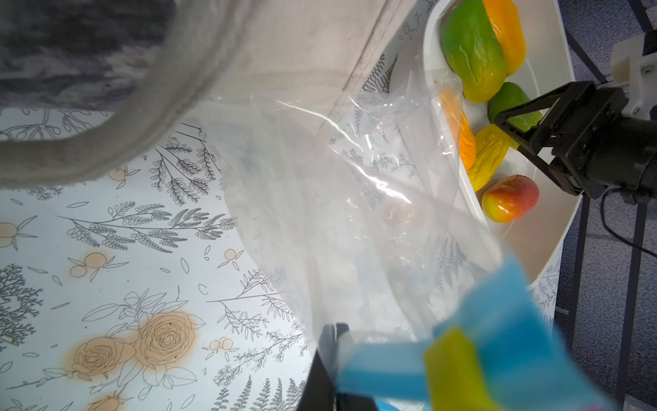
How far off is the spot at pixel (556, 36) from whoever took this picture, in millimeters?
315 mm.
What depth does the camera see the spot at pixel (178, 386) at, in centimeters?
Its depth is about 20 cm.
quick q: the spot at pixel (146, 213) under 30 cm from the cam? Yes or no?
yes
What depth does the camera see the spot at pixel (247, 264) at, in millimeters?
Roughly 218 mm.
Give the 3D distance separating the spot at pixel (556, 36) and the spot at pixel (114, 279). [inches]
They're about 22 in apart.
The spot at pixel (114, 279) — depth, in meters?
About 0.17 m from the camera.
